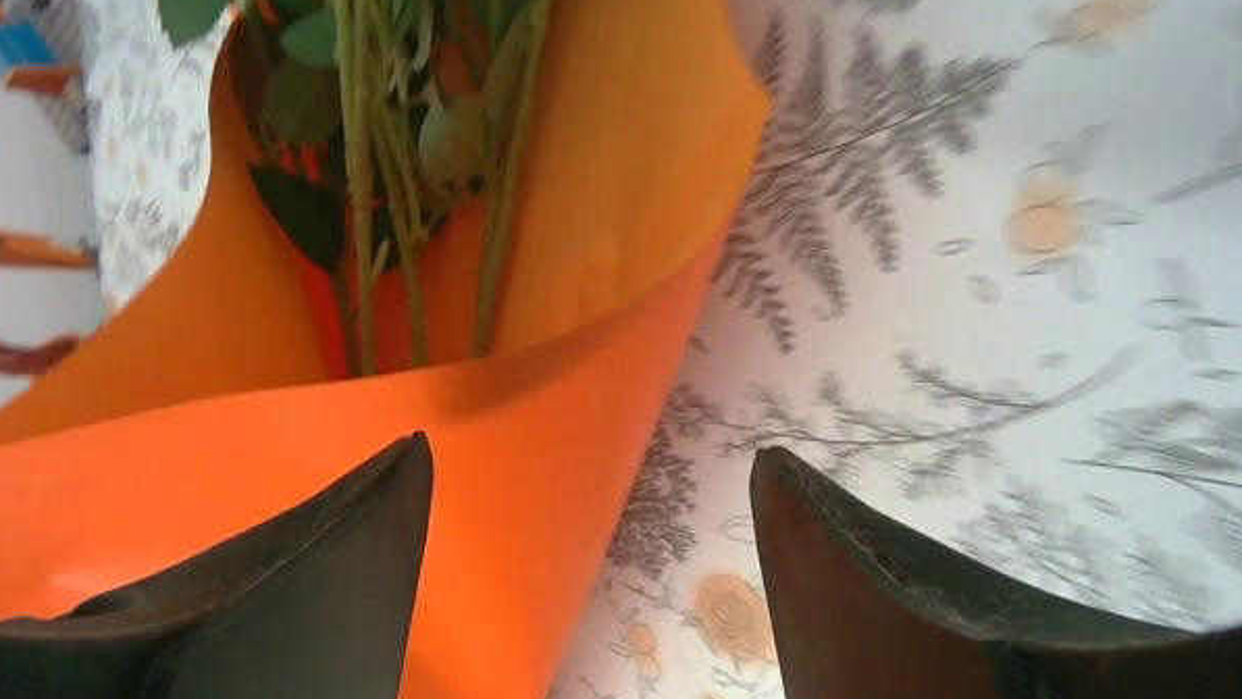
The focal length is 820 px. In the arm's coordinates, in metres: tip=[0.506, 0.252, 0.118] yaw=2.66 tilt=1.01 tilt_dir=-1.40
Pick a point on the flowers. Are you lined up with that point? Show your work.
Flowers: pixel (377, 90)
Where the gripper would land, going straight down: (847, 392)
Offset right in the image ≈ -0.129 m
Offset up in the image ≈ 0.087 m
Image right, in the arm's axes = (cos(yaw), sin(yaw)) = (cos(2.66), sin(2.66)) = (-0.886, 0.463)
Image up, in the arm's axes = (-sin(yaw), cos(yaw)) = (-0.463, -0.886)
Move = offset right * image right + offset up * image up = -0.129 * (-0.886, 0.463) + 0.087 * (-0.463, -0.886) = (0.074, -0.137) m
Goal = tip + move = (0.506, 0.252) + (0.074, -0.137) = (0.580, 0.115) m
Length of the move = sqrt(0.074^2 + (-0.137)^2) = 0.156 m
Lined up (within 0.02 m)? 0.156 >= 0.02, so no
